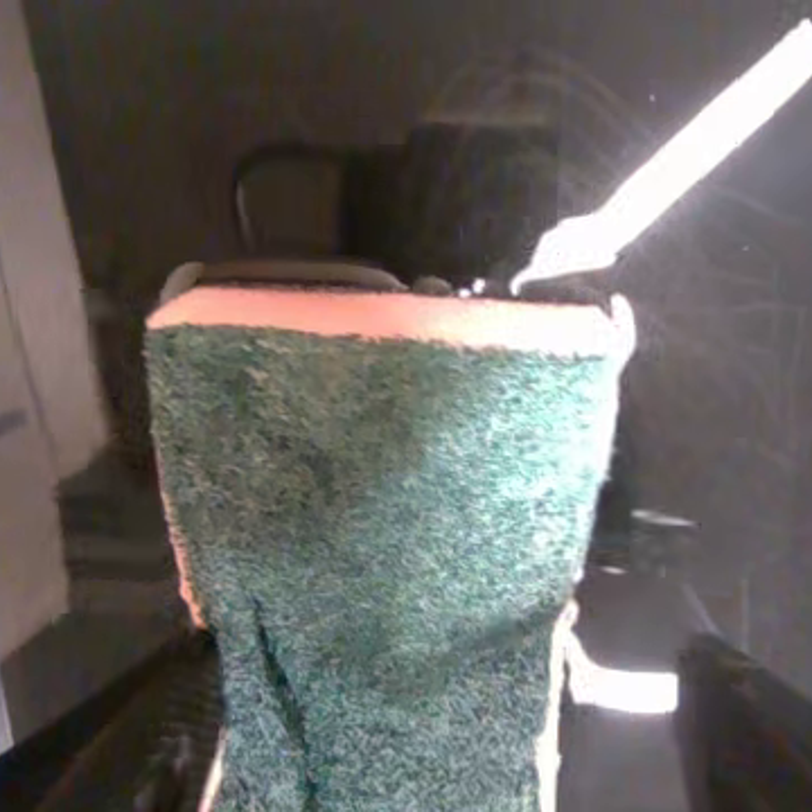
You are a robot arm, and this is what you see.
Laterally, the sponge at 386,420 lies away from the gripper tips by 6 millimetres to the left.
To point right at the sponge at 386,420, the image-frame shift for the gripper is up.
